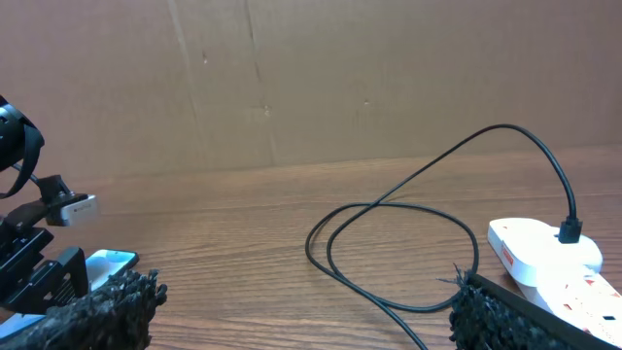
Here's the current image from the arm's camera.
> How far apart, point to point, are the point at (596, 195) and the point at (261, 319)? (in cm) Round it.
45 cm
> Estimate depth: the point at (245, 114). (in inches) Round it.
24 in
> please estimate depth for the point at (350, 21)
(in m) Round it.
0.51 m
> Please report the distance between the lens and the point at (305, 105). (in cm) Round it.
58 cm
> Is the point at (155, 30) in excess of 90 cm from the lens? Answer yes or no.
no
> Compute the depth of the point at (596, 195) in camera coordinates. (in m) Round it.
0.41 m
